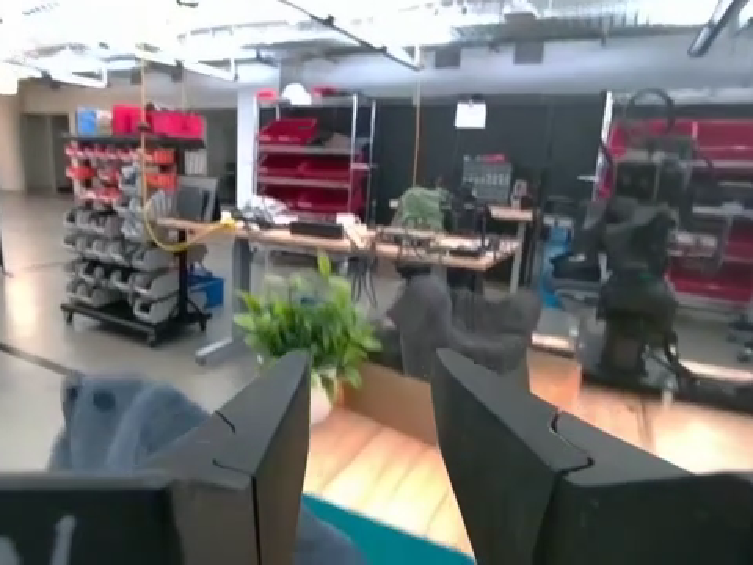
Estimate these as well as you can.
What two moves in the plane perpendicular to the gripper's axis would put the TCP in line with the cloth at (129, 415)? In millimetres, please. You'd move 88 mm to the left and 59 mm down.
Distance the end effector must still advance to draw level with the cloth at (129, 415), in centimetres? Roughly 7 cm ahead of the tips.
